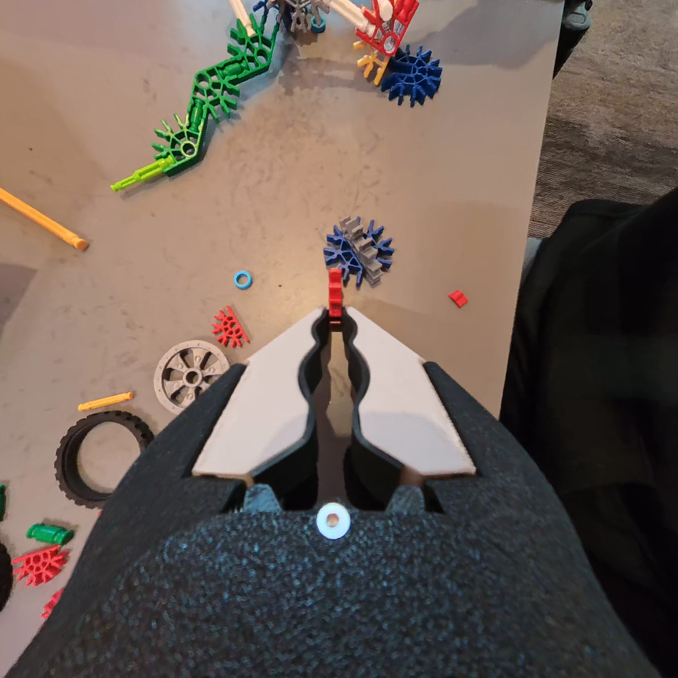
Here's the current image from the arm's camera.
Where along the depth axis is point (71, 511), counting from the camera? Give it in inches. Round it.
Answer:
Approximately 5 in
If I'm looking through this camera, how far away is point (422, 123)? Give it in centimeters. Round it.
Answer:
Approximately 17 cm
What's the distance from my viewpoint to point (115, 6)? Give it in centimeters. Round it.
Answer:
Approximately 18 cm
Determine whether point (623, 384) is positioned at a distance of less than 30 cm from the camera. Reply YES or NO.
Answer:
YES
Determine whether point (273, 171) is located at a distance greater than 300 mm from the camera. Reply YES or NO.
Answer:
NO
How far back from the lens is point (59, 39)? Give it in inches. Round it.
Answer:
Approximately 7 in
